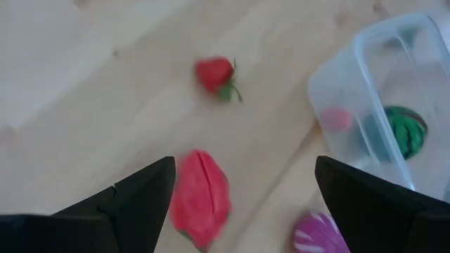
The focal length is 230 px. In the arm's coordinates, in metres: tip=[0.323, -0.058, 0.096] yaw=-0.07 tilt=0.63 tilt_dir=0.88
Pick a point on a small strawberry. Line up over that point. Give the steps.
Small strawberry: pixel (215, 74)
Going straight down, the gripper lands at: (202, 166)
Offset right in the picture ≈ 0.013 m
Offset up in the picture ≈ 0.081 m
Picture right, in the arm's axes = (cos(yaw), sin(yaw)) = (cos(-0.07), sin(-0.07)) = (0.998, -0.070)
Picture up, in the arm's axes = (-sin(yaw), cos(yaw)) = (0.070, 0.998)
Move = offset right × picture right + offset up × picture up = 0.013 × (0.998, -0.070) + 0.081 × (0.070, 0.998) = (0.019, 0.080) m
New position = tip + move = (0.323, -0.058) + (0.019, 0.080) = (0.342, 0.022) m
Length of the move = √(0.019² + 0.080²) = 0.082 m
Lined up to begin with (within 0.02 m)? 0.082 ≥ 0.02, so no
